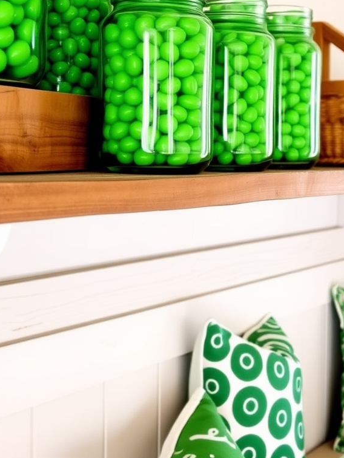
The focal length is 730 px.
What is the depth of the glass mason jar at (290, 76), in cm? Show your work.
Edge pixels: (293, 6), (296, 168)
Real size: about 21.1 cm
Apparent size = sqrt((296 - 293)^2 + (168 - 6)^2) = 162 px
Distance = focal length * real size / apparent size = 730 * 21.1 / 162 = 95.1 cm
